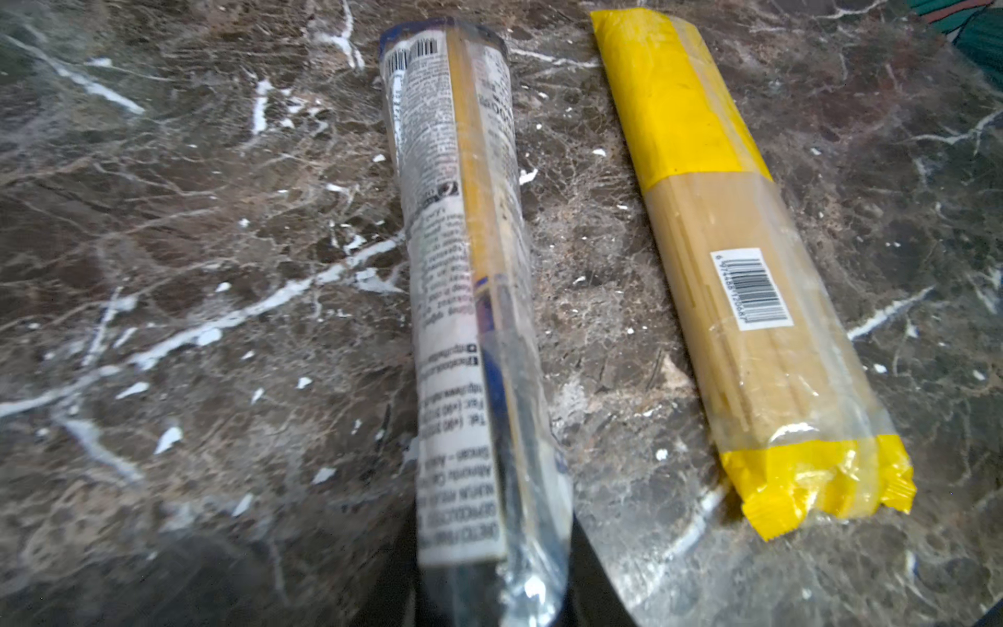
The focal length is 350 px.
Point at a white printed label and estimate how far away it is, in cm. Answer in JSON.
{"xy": [757, 303], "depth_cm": 16.1}
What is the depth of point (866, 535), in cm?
15.3
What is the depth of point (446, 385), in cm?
7.5
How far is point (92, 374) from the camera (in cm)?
12.9
